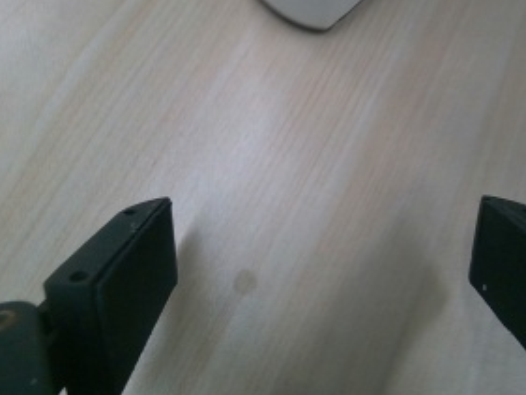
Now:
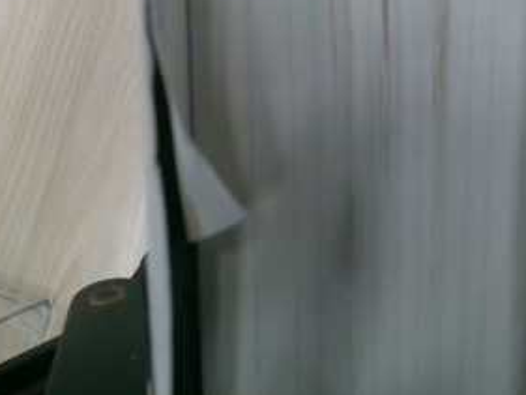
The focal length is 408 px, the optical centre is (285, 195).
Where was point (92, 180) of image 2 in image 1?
[8, 3]
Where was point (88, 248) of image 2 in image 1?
out of view
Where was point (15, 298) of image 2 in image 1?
out of view
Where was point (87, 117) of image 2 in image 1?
out of view
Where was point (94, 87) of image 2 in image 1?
out of view
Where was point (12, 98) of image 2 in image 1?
out of view
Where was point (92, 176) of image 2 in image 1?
out of view
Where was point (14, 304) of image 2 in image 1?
out of view
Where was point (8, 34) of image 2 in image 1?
out of view
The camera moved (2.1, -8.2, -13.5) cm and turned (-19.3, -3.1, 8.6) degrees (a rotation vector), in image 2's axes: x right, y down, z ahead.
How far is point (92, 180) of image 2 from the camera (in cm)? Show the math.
In image 1: (8, 3)
Lens distortion: small
With the camera's turn undone = (8, 3) rotated by (19.3, 3.1, -8.6) degrees = (-62, -134)
Disparity in y = -134 − 180 = -314 px
Pixels from centre = -134 − 195 = -329 px
Depth = (focal length × move down − pixels from centre × move ahead) ÷ disparity = (408 × (-8.2) − (-329) × (-13.5)) ÷ (-314) = (-3345.6 − 4441.5) ÷ (-314) = -7787.1 ÷ (-314) = 24.8 cm
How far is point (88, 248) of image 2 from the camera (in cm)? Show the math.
In image 1: out of view, so can't triangulate
Depth by eye ≈ 24.8 cm
